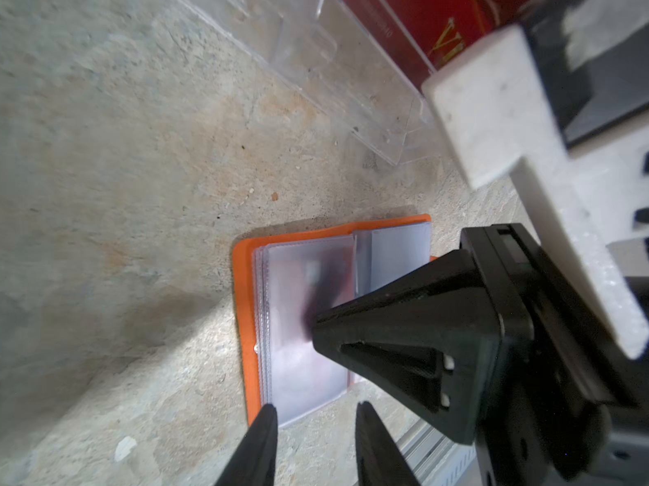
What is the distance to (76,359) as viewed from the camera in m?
0.09

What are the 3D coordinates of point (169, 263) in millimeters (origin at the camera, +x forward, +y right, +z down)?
(108, -62, 8)

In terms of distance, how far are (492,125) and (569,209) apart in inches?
1.17

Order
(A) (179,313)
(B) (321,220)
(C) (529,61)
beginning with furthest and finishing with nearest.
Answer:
(B) (321,220) > (A) (179,313) > (C) (529,61)

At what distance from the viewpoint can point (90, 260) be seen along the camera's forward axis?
0.301ft

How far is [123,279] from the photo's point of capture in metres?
0.10

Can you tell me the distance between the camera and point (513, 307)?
0.311 feet

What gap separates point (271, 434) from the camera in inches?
3.01

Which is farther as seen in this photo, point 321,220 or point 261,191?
point 321,220

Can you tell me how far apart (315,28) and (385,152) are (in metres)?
0.07

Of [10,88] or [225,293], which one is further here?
[225,293]

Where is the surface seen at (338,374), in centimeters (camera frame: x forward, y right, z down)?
(17.8, 0.9, 8.2)

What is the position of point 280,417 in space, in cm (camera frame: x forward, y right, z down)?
(15.2, -2.6, 9.4)

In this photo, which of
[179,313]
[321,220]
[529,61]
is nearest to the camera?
[529,61]

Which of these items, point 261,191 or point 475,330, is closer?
point 475,330

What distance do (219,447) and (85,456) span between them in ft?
0.18

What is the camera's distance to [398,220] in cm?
19.9

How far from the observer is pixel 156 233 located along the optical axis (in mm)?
104

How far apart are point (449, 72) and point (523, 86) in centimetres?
1.8

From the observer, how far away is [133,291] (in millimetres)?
101

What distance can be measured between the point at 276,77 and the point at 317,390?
163mm

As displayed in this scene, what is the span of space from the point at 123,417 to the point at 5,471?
0.03 meters

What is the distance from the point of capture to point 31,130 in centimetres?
8.0
